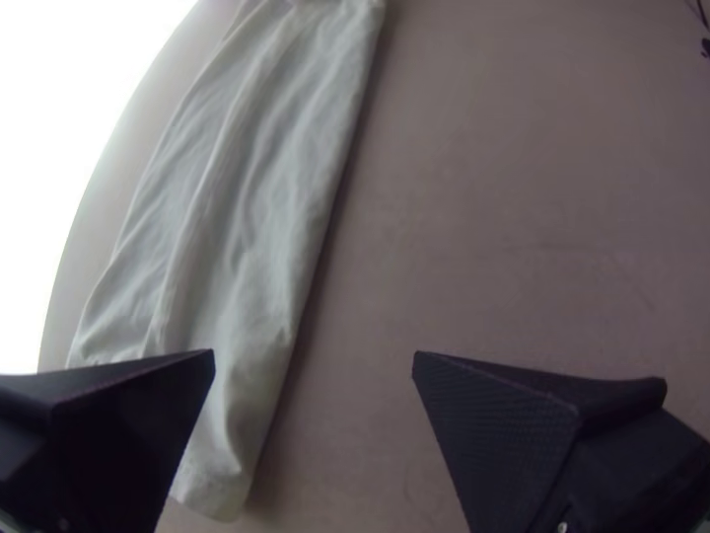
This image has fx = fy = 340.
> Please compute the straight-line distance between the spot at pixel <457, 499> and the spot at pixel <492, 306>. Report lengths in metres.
~0.085 metres
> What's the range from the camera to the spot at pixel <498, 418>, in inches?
Depth: 2.6 inches.
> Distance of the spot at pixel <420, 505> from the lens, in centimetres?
Somewhere near 12.0 centimetres.
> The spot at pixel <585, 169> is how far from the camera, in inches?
Around 5.4 inches.
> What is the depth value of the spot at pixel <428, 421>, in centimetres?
13.2 centimetres.
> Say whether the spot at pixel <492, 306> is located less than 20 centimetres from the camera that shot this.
Yes
